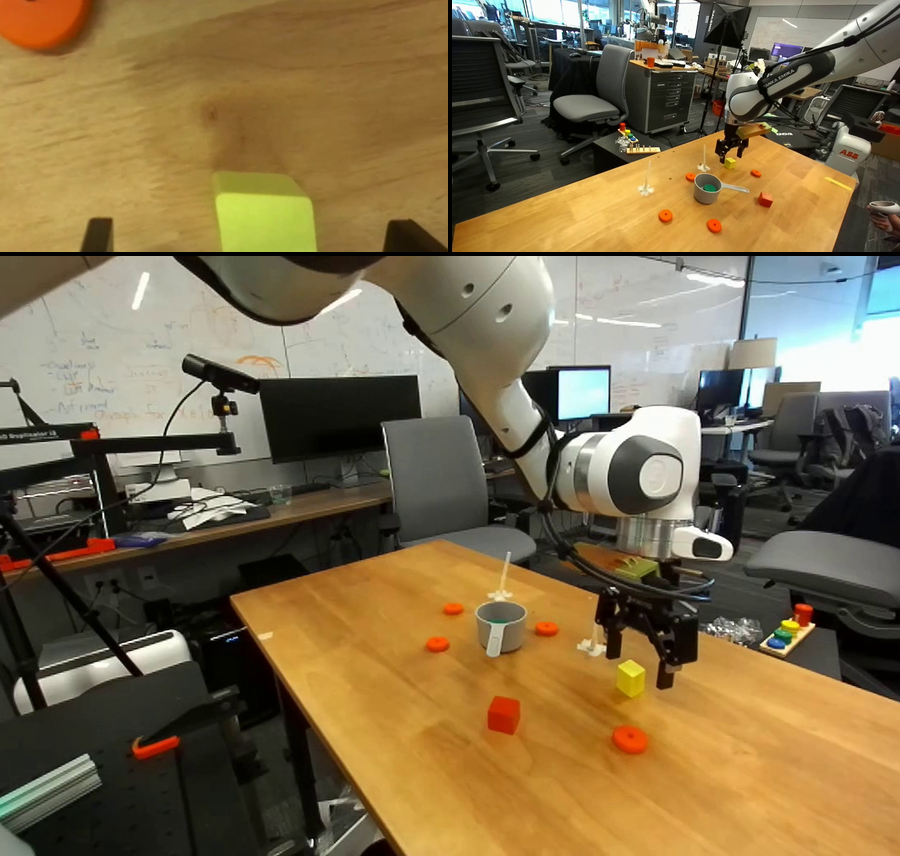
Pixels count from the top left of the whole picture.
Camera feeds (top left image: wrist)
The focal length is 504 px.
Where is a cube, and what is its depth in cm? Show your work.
Pixel: (270, 238)
Edges: (219, 231), (315, 225)
Size in pixels = sqrt((315 - 219)**2 + (231 - 225)**2) = 96 px
Actual size ~ 2.8 cm
Distance from the camera = focal length * actual size / size in pixels = 504 * 2.8 / 96 = 14.7 cm
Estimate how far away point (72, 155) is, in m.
0.187
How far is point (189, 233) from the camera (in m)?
0.190
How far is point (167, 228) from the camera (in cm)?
19.0
